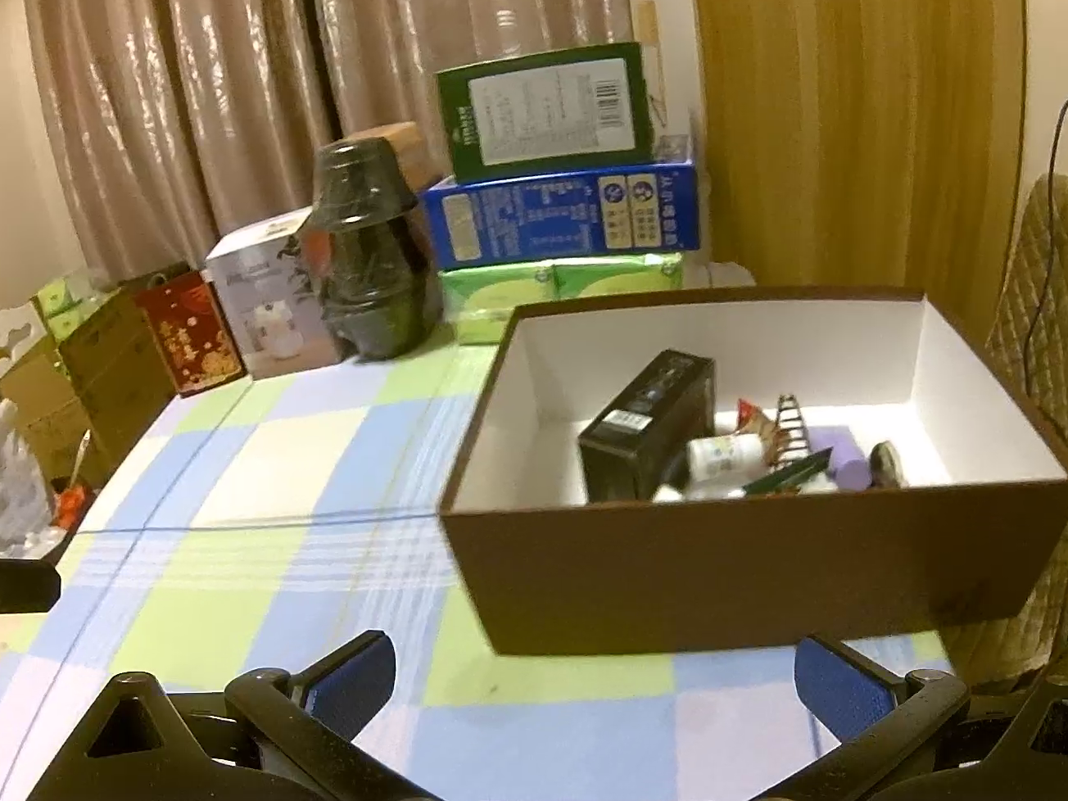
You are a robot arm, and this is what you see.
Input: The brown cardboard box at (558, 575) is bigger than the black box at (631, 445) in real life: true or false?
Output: true
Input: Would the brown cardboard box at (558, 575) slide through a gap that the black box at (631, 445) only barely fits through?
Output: no
